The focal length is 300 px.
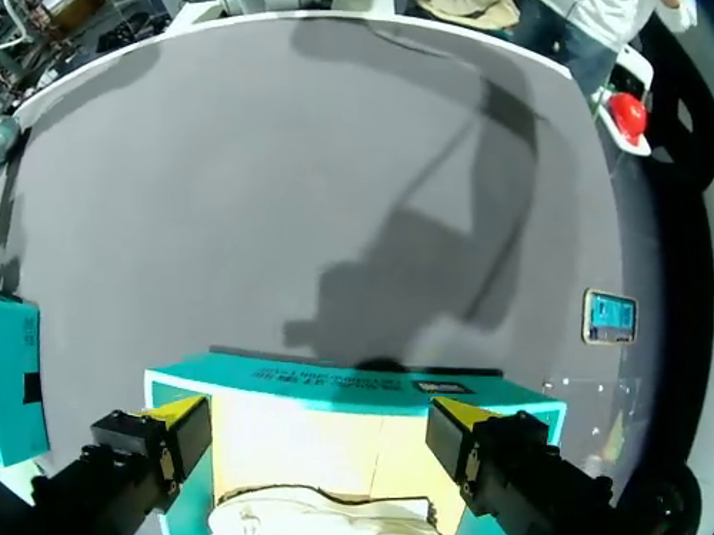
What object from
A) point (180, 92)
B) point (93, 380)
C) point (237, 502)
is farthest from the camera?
point (180, 92)

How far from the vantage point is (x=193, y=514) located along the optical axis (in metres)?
0.226

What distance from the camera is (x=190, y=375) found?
20.8 cm

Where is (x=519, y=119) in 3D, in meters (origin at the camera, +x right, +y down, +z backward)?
(0.277, -0.256, -0.416)

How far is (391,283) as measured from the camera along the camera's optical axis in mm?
357

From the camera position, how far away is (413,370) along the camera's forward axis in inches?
13.44

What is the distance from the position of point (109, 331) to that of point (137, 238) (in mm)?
144

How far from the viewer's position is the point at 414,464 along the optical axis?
31.9cm

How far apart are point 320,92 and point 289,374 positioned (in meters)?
0.390

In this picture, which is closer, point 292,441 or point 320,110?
point 292,441

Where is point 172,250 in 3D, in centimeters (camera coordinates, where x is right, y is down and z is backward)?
(-24.4, -2.7, -34.8)

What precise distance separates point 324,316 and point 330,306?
0.044 ft

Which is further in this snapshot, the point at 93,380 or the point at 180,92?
the point at 180,92

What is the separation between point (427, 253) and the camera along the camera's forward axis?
1.198 ft

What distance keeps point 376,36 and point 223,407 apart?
2.094ft

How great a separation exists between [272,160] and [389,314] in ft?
0.820

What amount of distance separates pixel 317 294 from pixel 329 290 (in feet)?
0.047

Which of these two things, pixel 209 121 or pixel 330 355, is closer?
pixel 330 355

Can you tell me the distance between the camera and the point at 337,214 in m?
0.367

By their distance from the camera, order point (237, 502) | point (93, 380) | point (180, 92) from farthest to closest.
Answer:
point (180, 92) > point (93, 380) > point (237, 502)

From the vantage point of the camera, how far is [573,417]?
342mm

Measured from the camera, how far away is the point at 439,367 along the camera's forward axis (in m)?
0.343

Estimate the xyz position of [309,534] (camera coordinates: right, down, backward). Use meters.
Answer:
(-0.045, 0.285, -0.227)
